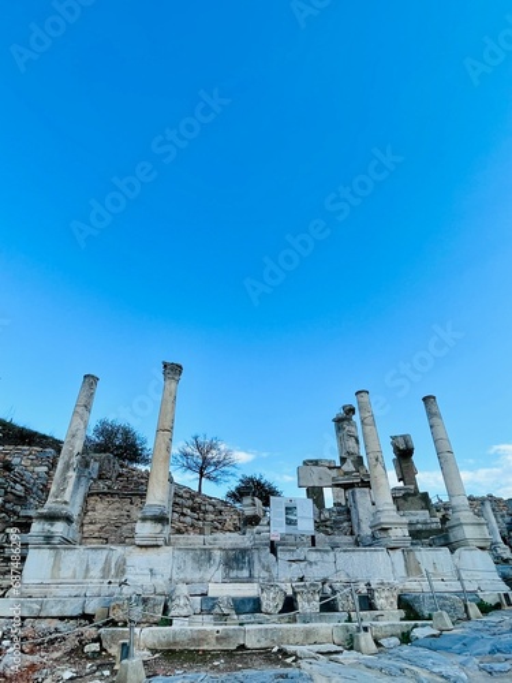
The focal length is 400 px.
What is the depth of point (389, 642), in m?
5.369
